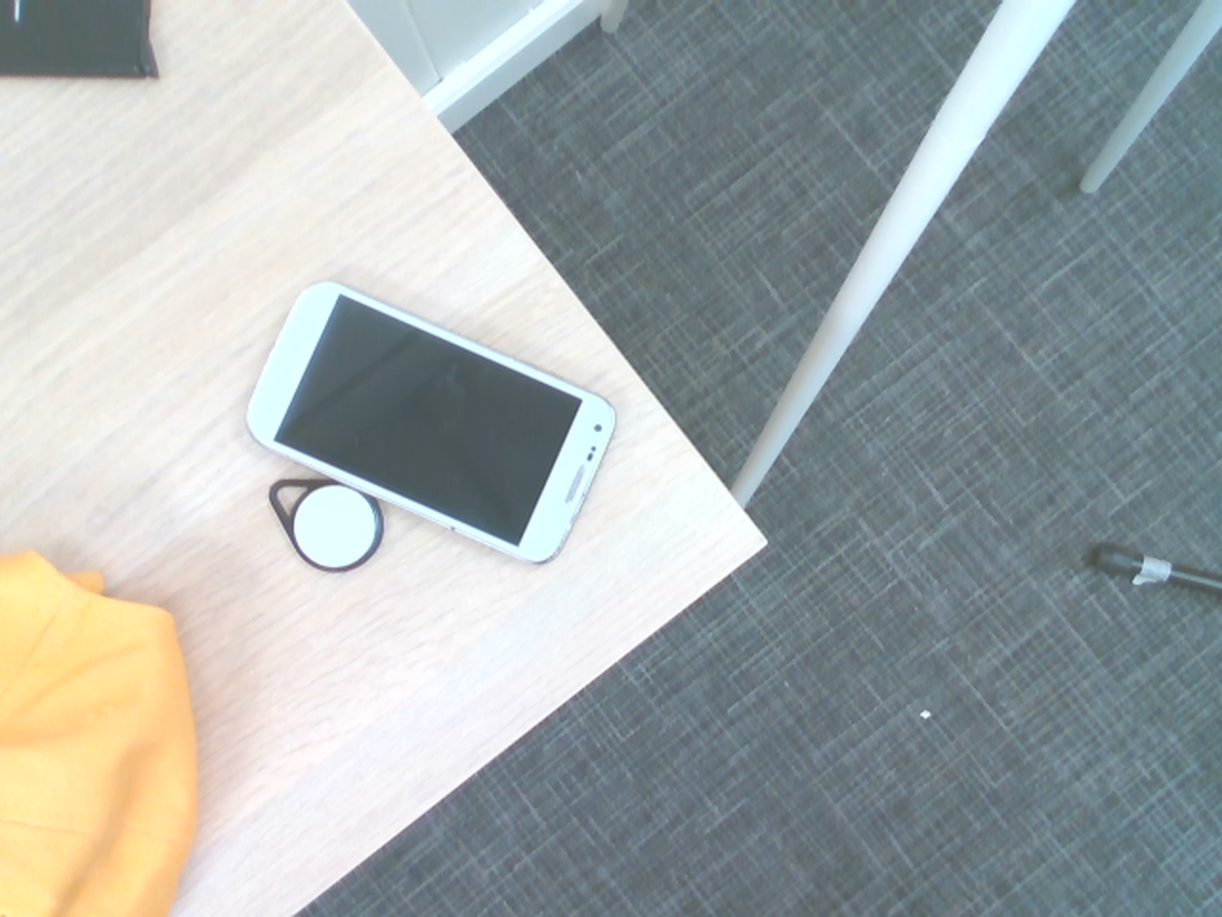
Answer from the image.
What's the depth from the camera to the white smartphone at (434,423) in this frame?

43.2 cm

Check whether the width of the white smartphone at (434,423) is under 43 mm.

No

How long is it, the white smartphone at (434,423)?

12.9 cm

